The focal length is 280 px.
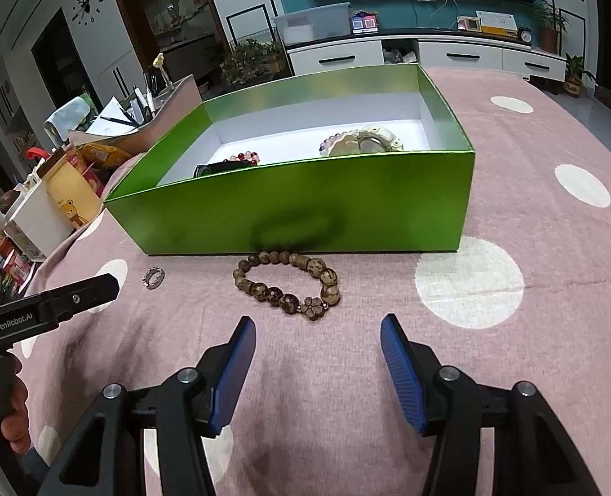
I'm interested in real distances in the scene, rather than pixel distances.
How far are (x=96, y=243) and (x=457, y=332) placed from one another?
1.361 feet

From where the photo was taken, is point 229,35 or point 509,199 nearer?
point 509,199

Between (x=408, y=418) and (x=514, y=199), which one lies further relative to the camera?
(x=514, y=199)

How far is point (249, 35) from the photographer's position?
1.608 m

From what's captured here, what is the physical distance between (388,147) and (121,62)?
297.2 centimetres

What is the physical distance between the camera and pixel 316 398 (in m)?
0.127

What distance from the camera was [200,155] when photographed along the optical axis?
32.1 centimetres

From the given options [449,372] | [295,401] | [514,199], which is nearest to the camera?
[449,372]

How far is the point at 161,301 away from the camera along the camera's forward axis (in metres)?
0.200

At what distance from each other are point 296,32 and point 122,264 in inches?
70.36

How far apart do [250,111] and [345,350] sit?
302 millimetres

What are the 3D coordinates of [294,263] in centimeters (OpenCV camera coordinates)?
(-0.8, 1.0, 18.5)

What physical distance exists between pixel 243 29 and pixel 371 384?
2.302 meters

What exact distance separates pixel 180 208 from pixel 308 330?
0.118 metres

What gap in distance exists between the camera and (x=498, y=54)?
1130 millimetres

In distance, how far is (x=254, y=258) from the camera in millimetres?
196

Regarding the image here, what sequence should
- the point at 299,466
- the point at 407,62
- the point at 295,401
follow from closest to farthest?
the point at 299,466, the point at 295,401, the point at 407,62

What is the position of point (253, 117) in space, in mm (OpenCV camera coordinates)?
(-69, -167, 323)

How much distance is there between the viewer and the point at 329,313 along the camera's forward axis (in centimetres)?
15.8

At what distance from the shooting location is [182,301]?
19.4cm

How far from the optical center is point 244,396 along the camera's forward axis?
136mm

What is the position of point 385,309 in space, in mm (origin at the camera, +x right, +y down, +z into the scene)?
(45, 35, 150)
